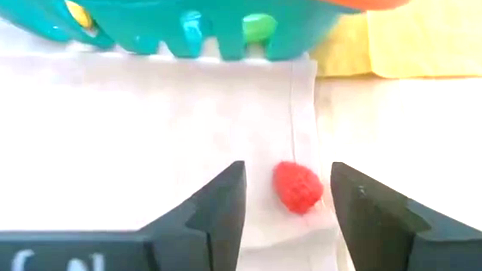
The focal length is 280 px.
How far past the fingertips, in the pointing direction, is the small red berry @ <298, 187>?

27 mm

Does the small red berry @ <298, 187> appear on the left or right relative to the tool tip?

Right

